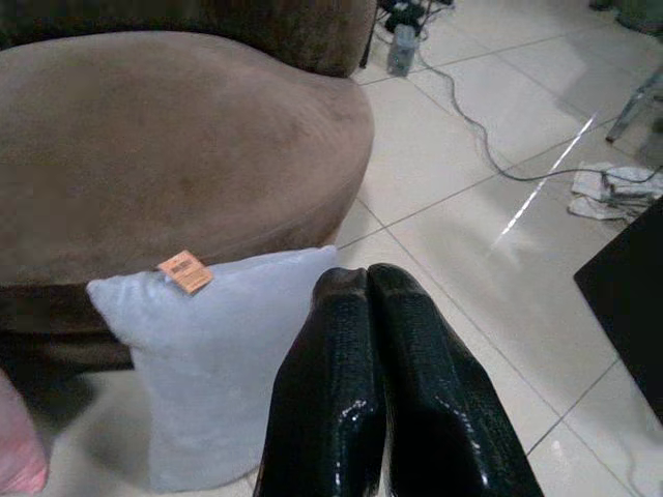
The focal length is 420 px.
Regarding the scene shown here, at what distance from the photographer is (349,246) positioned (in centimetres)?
102.8

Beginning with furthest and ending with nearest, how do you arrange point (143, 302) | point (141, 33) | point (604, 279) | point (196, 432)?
point (604, 279)
point (141, 33)
point (196, 432)
point (143, 302)

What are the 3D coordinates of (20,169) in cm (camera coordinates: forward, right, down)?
(50.2, -37.0, -9.0)

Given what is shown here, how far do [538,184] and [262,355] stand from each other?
1.083 metres

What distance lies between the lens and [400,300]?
0.074 meters

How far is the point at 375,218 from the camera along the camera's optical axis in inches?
43.21

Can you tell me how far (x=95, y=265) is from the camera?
0.487m

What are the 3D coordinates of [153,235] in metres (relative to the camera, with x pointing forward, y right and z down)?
(0.507, -0.213, -0.011)

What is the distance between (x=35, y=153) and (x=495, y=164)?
3.885 feet

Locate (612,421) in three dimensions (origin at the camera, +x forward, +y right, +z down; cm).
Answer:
(85.6, 57.5, 36.1)

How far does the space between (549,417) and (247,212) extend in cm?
73.3

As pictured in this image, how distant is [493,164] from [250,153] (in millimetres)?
948

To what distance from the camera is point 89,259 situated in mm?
485

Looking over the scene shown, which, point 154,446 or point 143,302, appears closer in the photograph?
point 143,302

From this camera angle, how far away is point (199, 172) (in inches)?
21.87

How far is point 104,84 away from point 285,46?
0.322 meters

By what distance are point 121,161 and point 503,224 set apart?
0.964 meters

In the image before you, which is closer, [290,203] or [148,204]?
[148,204]

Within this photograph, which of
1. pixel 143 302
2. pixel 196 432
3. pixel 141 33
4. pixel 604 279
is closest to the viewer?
pixel 143 302

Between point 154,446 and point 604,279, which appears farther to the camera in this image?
point 604,279

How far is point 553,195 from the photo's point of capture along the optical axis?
1252 millimetres

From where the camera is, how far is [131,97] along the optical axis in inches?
23.98

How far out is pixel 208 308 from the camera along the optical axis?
1.553 ft
